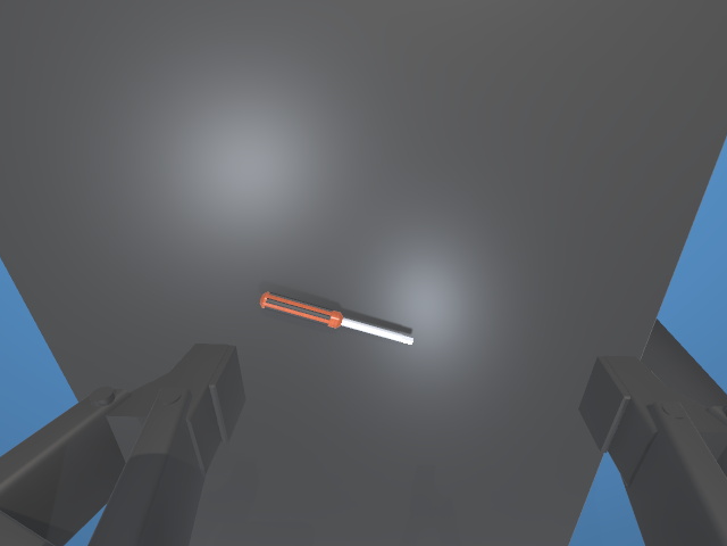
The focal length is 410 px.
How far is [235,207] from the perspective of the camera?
0.31 metres

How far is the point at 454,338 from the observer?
1.153 ft

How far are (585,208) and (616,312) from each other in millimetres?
102

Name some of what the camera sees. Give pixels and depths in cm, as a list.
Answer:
- screwdriver (323, 315): 33.3 cm

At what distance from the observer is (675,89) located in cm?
24.3

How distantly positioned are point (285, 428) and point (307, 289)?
17.2cm

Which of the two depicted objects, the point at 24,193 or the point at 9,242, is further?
the point at 9,242

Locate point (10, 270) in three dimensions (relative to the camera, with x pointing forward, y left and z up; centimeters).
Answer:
(35.0, 28.2, 0.2)

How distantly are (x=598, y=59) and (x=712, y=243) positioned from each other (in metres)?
1.16

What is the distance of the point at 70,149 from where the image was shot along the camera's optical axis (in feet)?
0.97

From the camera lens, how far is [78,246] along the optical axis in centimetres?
33.4

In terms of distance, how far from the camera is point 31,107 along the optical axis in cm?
28.4

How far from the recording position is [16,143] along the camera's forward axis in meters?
0.30

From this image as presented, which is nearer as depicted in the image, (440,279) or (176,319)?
(440,279)

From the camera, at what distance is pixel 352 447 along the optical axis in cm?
43.2

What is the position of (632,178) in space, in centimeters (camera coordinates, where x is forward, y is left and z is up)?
(27.2, -18.7, 6.6)

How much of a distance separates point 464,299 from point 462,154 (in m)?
0.12
